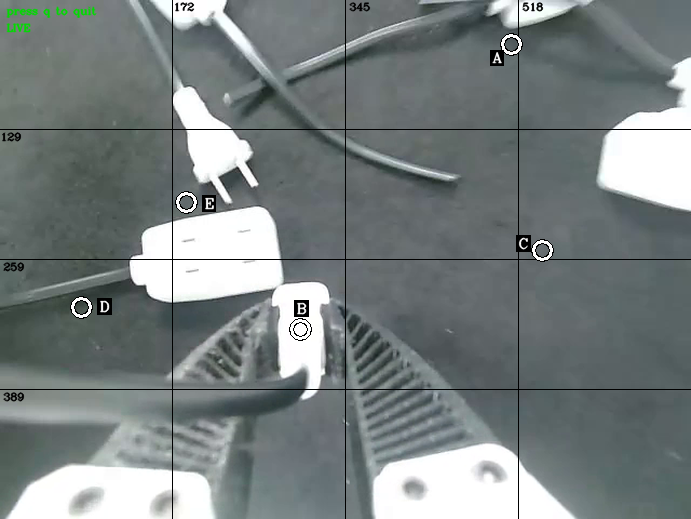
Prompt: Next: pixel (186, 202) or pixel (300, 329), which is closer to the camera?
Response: pixel (300, 329)

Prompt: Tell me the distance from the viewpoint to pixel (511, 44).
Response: about 23.2cm

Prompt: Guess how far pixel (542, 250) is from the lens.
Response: about 21.1cm

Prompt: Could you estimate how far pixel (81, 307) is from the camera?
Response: about 19.8cm

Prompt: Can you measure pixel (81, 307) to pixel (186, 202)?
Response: about 5.9cm

